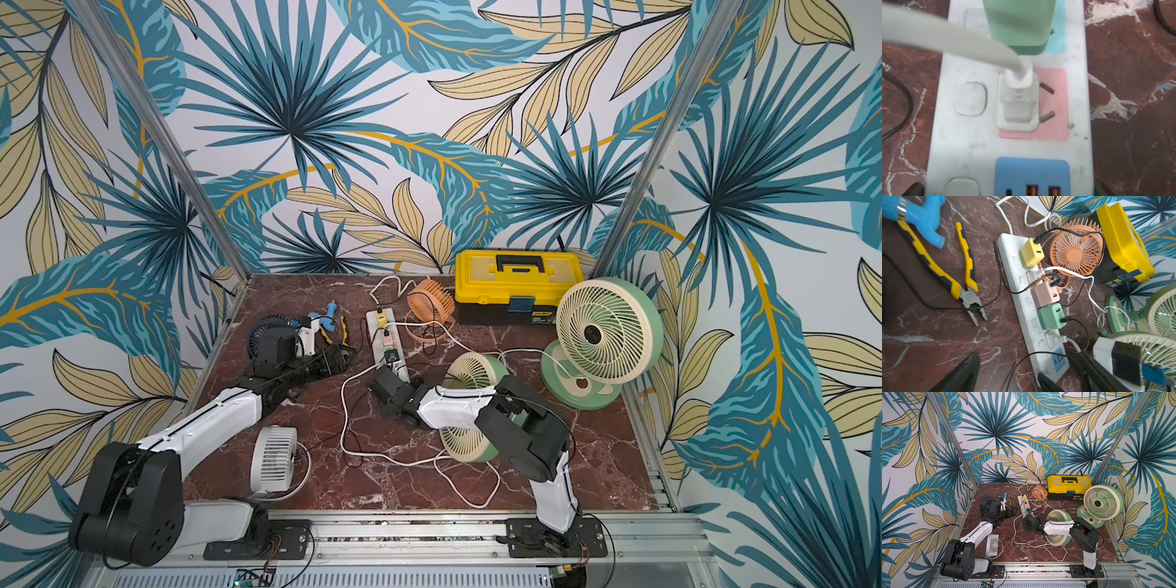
What left-right and up-down translation of the end effector aligns it with the pink socket located at (1056,103), leaving depth alone, in centimetres? No need to be exact. Answer in JSON. Count right and up as positive.
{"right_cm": 2, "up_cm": 4}

Would the hand remain short of the pink socket located at (1056,103) following a 3 centimetres forward move along its axis? Answer in JSON.
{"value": false}

